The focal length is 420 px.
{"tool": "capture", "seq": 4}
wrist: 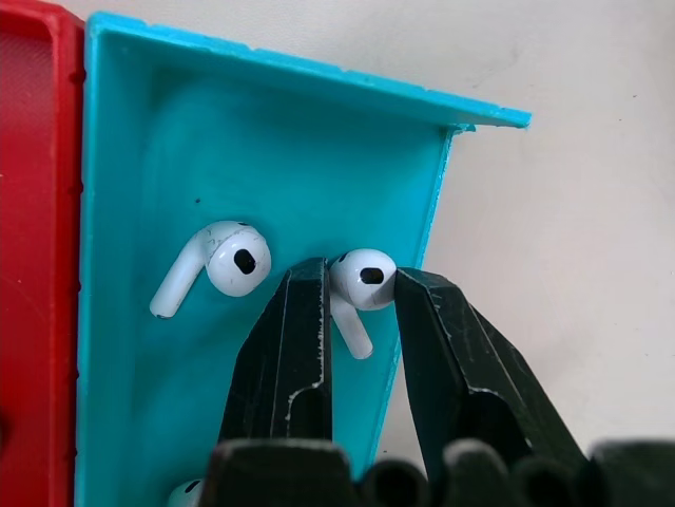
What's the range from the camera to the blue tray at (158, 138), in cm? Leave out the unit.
8.6
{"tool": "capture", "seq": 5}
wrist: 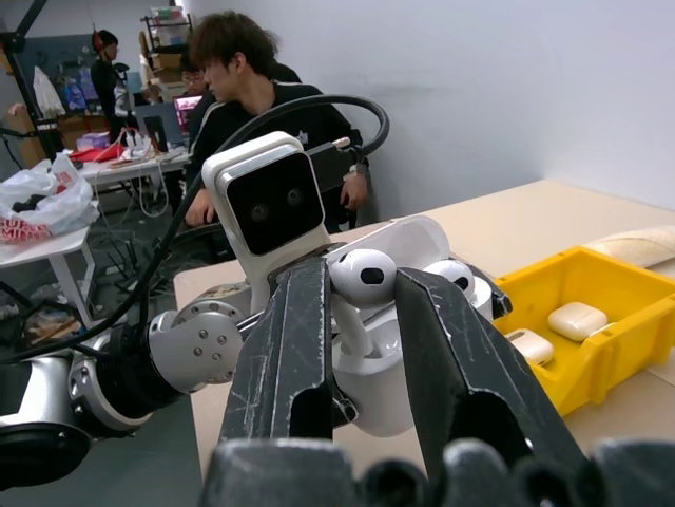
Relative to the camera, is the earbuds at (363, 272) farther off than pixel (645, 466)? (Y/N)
Y.
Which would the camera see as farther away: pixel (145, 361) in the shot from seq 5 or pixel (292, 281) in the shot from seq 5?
pixel (145, 361) in the shot from seq 5
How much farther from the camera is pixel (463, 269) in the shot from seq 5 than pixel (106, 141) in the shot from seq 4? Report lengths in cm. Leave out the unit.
7.1
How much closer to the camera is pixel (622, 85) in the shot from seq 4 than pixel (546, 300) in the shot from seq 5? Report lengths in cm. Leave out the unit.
30.7
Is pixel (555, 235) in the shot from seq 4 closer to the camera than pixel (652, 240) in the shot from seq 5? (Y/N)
Y.
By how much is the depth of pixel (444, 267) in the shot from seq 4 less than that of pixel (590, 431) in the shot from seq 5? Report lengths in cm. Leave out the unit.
20.6
